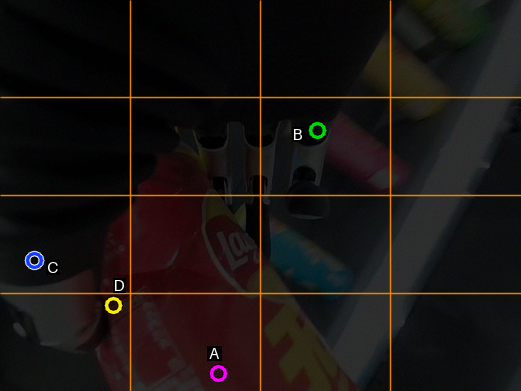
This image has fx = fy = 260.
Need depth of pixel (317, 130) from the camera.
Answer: about 108 mm
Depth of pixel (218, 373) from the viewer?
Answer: about 75 mm
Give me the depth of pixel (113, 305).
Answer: about 88 mm
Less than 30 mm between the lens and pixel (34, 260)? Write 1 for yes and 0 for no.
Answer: 0
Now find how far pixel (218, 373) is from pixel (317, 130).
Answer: about 94 mm
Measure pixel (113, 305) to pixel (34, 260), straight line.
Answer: about 43 mm
